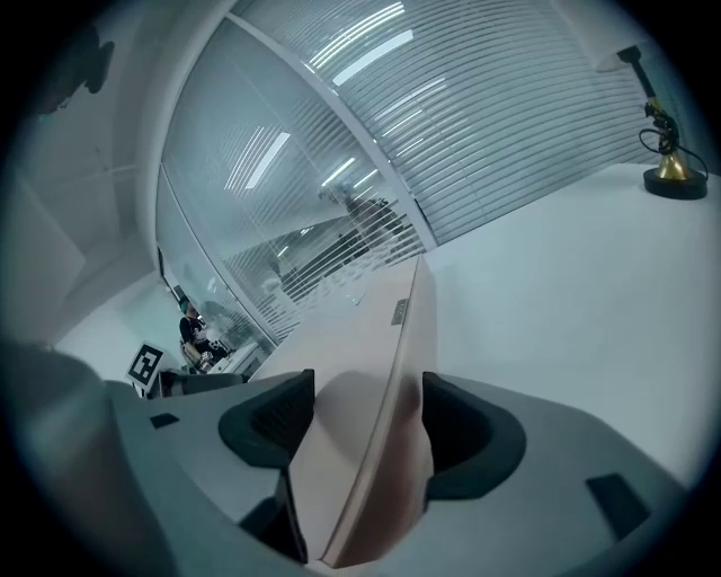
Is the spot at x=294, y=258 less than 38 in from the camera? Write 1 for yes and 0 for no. 1
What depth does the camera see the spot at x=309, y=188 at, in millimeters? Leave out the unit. 498
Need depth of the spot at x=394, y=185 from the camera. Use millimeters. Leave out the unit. 401
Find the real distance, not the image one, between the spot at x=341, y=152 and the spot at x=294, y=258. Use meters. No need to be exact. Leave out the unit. 0.42
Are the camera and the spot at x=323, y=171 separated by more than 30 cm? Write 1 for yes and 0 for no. 1
